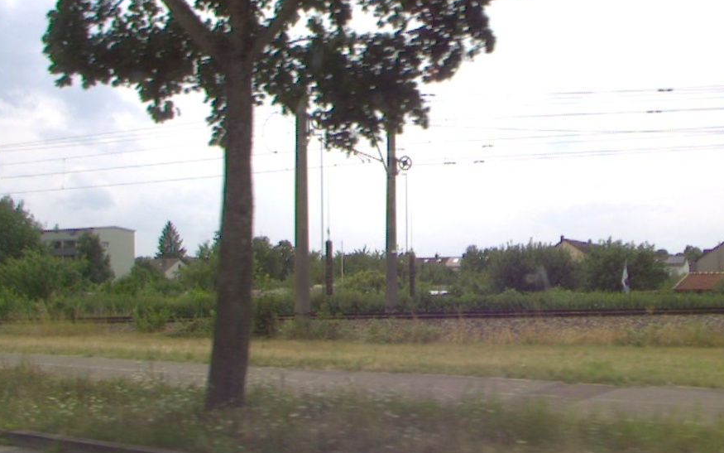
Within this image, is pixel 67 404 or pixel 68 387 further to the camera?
pixel 68 387

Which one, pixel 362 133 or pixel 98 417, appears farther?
pixel 362 133

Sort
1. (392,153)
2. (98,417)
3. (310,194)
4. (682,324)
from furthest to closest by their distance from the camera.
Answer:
(392,153) → (310,194) → (682,324) → (98,417)

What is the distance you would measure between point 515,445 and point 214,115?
6.38 metres

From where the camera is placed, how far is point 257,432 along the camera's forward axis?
7.70 meters

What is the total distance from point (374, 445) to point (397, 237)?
85.8 ft

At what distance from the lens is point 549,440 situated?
6.98m

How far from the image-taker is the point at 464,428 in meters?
7.71

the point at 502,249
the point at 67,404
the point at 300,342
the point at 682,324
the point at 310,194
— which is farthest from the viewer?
the point at 502,249

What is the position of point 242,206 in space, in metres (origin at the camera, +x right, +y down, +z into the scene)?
(-1.32, -0.20, 9.45)

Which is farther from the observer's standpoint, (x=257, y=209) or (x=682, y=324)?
(x=682, y=324)

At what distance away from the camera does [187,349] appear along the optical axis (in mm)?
20998

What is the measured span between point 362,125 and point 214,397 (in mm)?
4127

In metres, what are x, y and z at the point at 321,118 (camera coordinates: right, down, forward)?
(-0.51, -1.37, 11.17)

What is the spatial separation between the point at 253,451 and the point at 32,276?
2067 inches

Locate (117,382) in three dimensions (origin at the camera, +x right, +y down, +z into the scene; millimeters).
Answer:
(-3726, 2318, 12965)

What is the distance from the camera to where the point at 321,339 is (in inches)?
937

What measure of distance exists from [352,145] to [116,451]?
15.2ft

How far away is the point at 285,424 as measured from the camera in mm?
7989

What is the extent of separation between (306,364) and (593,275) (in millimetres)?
34429

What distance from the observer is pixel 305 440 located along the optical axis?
7495mm

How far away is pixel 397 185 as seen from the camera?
3349 cm

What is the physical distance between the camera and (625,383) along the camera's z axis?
11.5m
